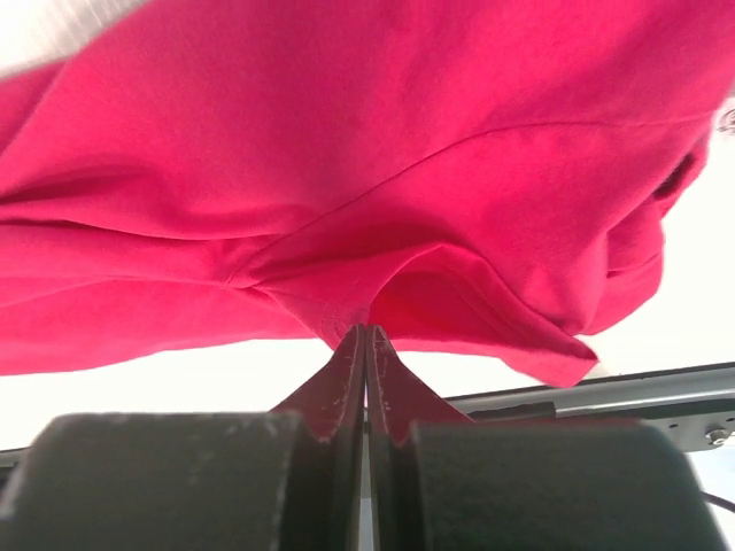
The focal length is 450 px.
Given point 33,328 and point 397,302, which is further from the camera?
point 33,328

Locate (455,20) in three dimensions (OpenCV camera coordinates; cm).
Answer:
(2.3, -7.0, 11.9)

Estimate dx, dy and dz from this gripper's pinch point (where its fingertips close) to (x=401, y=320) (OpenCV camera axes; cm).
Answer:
(1.6, 0.0, 5.0)

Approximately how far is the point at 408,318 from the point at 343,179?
71mm

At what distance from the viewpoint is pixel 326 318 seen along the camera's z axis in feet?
0.566

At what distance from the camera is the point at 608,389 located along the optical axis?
0.318 metres

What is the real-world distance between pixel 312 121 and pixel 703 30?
0.350ft

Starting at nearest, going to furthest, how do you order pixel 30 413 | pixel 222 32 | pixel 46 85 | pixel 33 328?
pixel 222 32, pixel 46 85, pixel 33 328, pixel 30 413

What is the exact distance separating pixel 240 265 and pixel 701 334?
0.901 ft

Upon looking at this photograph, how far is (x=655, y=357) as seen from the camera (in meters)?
0.289

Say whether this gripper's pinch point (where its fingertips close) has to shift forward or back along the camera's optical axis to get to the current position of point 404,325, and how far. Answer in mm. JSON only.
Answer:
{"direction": "forward", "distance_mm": 50}

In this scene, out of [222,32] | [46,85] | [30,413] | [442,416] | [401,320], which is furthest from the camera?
[30,413]

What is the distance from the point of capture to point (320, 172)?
0.517 ft

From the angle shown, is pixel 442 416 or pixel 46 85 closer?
pixel 442 416

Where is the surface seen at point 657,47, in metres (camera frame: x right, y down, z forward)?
(0.074, -0.060, 0.113)

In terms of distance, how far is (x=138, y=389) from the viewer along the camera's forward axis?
0.994 ft

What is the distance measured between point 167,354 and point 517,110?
9.37 inches

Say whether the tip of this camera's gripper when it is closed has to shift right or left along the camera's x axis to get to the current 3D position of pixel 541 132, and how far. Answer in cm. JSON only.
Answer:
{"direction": "right", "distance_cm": 5.5}

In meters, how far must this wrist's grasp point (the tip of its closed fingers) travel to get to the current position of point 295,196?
0.057

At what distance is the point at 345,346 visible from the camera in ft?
0.395

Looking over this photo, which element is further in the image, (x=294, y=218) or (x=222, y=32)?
(x=294, y=218)

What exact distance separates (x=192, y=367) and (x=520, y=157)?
0.234 metres

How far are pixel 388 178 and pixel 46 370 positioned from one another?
0.237 metres

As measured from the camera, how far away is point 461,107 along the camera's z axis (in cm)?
13.8

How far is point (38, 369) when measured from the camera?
259mm

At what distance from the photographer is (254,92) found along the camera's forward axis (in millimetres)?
141

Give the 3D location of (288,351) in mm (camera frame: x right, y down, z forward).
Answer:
(-49, 43, 275)
